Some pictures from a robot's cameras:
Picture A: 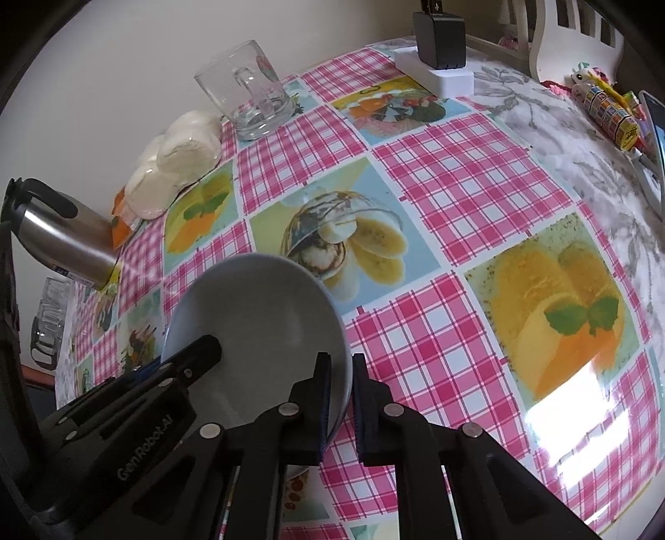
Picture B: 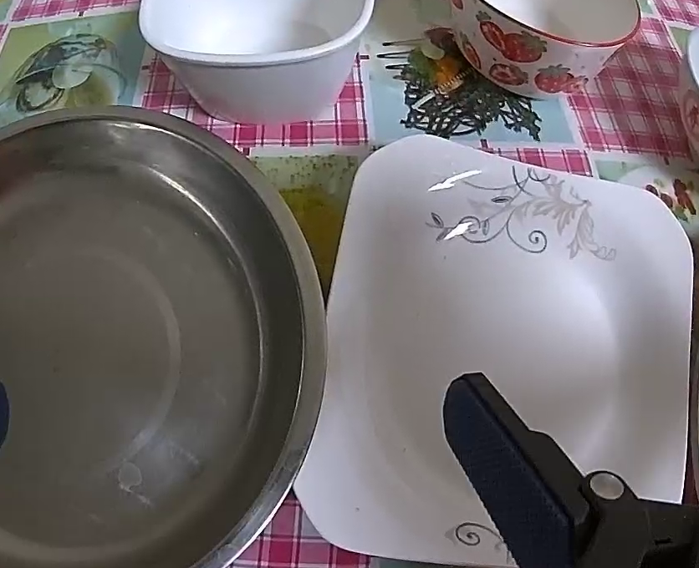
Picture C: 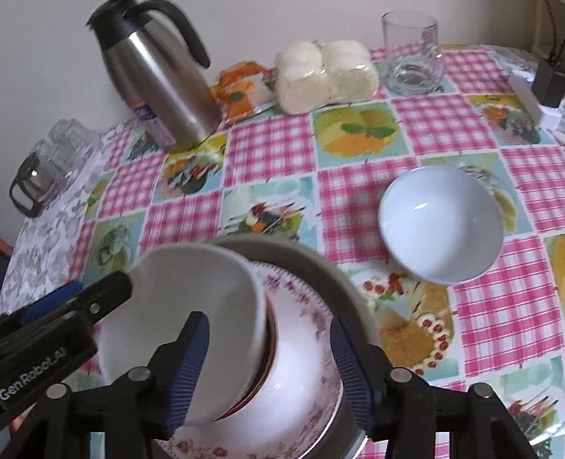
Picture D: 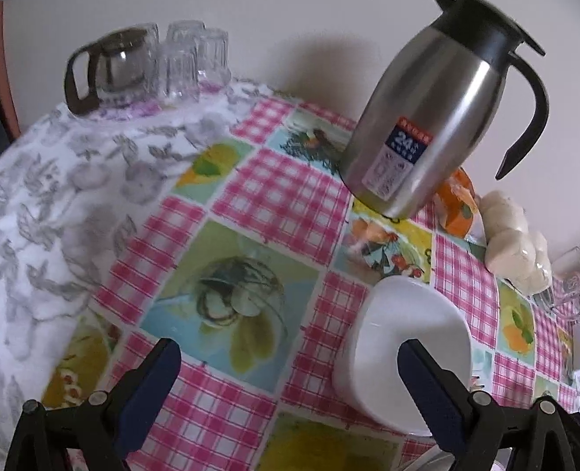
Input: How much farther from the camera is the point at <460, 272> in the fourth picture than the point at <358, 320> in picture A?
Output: 13.9 cm.
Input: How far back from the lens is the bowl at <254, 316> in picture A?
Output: About 14.8 cm.
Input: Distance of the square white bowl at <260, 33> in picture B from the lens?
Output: About 26.9 cm.
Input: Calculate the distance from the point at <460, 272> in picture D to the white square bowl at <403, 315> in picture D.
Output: About 15.3 cm.
